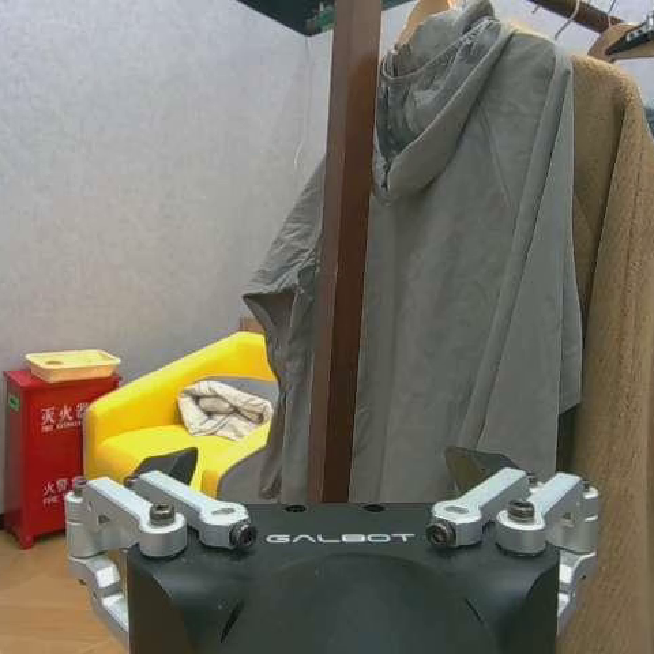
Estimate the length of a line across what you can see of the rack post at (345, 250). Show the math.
Real size ≈ 4.4 cm
Opposite edges: (322, 249), (364, 252)
Apparent size = √((364 − 322)² + (252 − 249)²) = 42 px
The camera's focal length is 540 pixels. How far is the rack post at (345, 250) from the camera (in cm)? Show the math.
Depth = focal length × real size ÷ apparent size = 540 × 4.4 ÷ 42 = 56.6 cm
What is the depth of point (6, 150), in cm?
185.1
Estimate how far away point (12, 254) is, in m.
1.91
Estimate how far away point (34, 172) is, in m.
1.93
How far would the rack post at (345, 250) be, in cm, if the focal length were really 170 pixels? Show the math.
Depth = focal length × real size ÷ apparent size = 170 × 4.4 ÷ 42 = 17.8 cm
